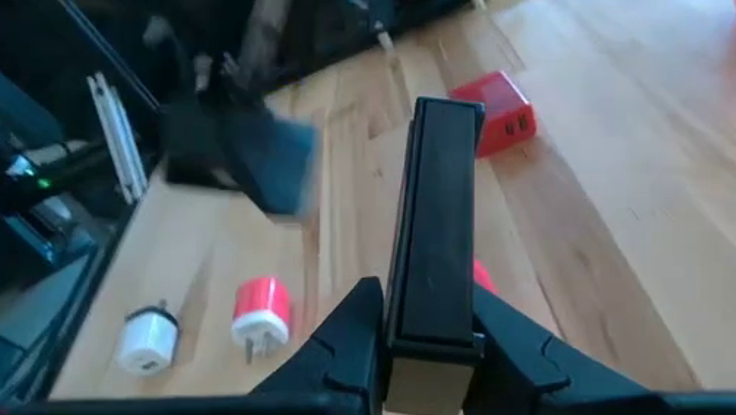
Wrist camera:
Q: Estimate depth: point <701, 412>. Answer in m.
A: About 0.035 m
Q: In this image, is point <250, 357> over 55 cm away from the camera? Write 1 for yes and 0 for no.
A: 0
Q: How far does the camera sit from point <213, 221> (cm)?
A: About 42.8 cm
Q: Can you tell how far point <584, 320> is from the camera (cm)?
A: About 22.0 cm
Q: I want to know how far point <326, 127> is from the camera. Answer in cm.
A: About 45.9 cm
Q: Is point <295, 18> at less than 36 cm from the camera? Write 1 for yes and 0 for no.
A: 1
